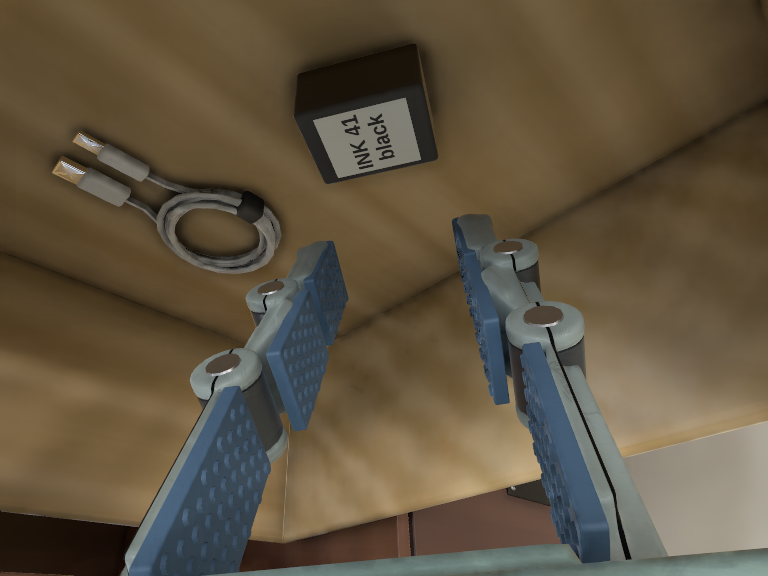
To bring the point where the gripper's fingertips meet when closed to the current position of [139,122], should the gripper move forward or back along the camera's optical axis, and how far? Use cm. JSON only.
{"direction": "forward", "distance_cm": 8.4}

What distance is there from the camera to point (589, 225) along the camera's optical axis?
30.4 centimetres

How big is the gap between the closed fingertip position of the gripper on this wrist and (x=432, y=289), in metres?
0.209

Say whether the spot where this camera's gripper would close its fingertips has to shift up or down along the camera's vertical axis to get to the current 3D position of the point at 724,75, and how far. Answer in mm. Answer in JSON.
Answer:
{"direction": "up", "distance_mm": 100}

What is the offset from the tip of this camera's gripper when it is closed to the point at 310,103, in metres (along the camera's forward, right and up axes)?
(0.049, -0.035, 0.077)

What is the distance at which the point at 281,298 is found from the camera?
149 mm

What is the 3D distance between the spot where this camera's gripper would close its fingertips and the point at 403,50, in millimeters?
115

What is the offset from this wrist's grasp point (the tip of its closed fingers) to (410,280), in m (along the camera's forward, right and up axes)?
(0.202, 0.015, 0.004)

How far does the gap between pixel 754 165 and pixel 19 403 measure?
0.411 metres

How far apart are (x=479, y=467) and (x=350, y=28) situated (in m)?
0.233

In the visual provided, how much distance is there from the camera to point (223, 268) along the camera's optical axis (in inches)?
13.18

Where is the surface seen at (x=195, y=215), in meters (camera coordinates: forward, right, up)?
(0.309, -0.112, 0.043)

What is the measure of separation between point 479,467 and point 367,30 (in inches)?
9.05

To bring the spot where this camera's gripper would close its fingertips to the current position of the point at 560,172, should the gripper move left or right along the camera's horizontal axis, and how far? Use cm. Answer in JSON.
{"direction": "right", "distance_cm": 9.5}

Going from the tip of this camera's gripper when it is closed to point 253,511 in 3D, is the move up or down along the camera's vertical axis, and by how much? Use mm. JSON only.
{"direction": "down", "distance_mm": 48}

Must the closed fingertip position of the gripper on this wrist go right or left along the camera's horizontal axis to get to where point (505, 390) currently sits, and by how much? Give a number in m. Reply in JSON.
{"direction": "right", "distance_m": 0.025}

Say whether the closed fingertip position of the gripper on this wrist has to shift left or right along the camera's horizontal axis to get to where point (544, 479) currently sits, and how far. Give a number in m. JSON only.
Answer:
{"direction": "right", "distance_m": 0.026}

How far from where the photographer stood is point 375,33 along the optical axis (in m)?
0.223

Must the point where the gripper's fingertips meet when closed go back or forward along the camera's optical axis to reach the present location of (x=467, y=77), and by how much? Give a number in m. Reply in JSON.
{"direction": "forward", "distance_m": 0.072}

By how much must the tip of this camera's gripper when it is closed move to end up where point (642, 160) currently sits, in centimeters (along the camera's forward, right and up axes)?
(11.9, 13.9, 7.0)
